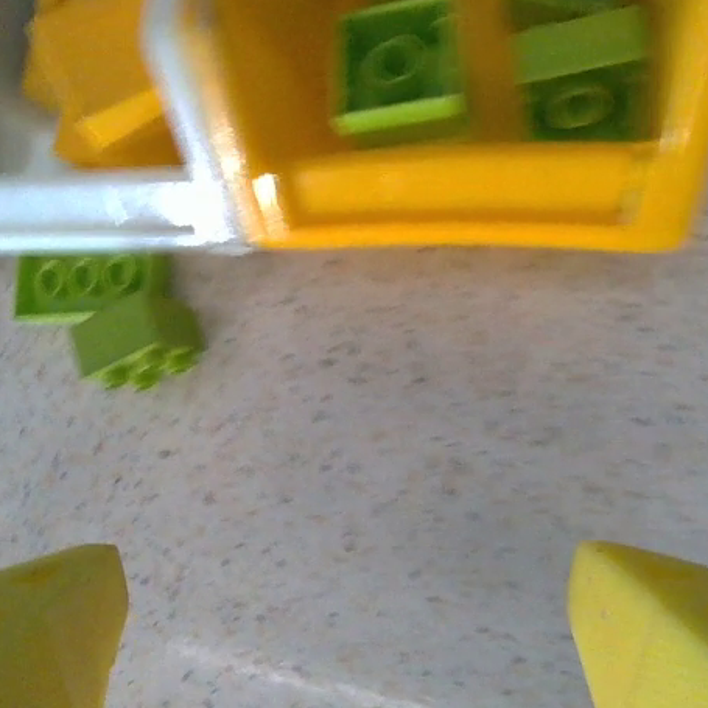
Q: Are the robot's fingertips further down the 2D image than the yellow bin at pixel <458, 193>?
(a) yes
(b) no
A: (a)
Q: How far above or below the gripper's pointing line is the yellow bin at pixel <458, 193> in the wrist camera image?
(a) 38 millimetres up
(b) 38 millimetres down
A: (a)
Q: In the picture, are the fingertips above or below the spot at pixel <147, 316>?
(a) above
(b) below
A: (b)
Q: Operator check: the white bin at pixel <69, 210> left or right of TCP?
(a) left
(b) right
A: (a)
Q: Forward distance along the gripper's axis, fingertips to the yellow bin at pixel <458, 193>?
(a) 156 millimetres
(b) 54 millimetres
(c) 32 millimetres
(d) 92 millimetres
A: (d)
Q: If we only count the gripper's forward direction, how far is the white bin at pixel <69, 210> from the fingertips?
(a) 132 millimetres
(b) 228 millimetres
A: (a)
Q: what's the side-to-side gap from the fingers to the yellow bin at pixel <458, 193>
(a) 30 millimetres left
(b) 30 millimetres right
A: (b)
